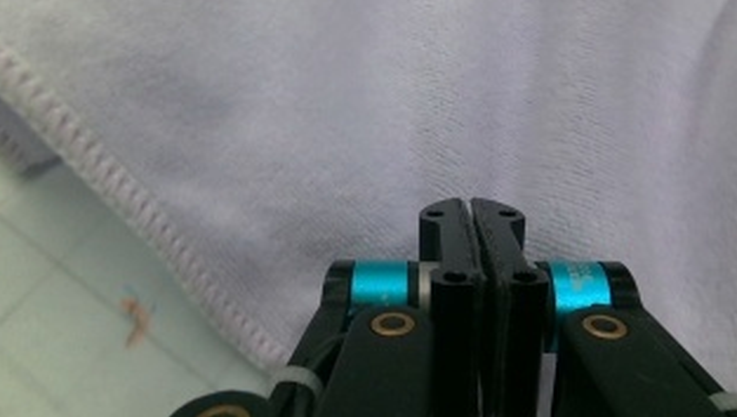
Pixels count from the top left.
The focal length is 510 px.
<question>Compare the depth of the stitched hem at (118, 199) and pixel (691, 382); which is closer to the camera?</question>
<answer>pixel (691, 382)</answer>
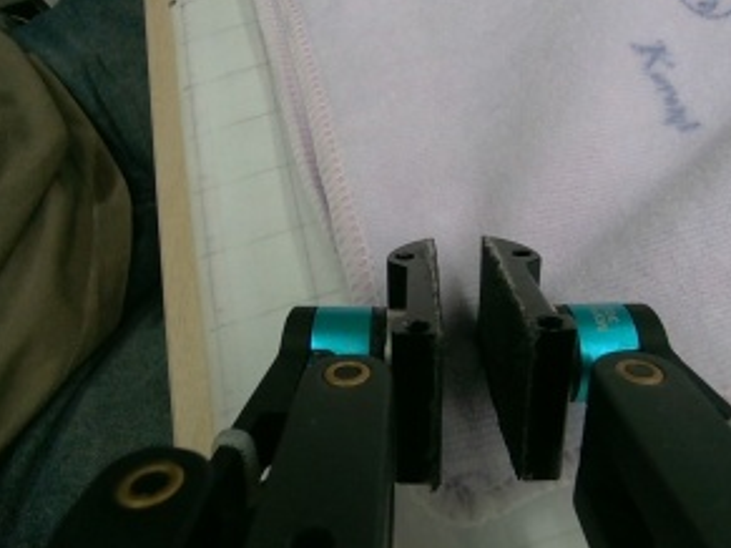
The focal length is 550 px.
<question>Compare the depth of pixel (51, 232) and the towel at (626, 154); which is closer to the camera?</question>
<answer>towel at (626, 154)</answer>
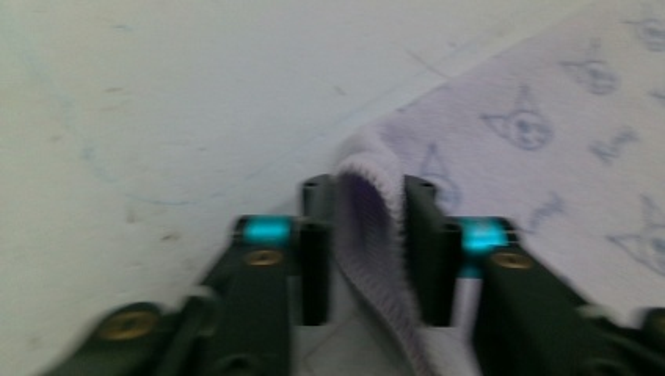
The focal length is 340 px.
<question>Compare the depth of pixel (149, 187) and pixel (534, 259); which is closer to the camera?</question>
<answer>pixel (534, 259)</answer>
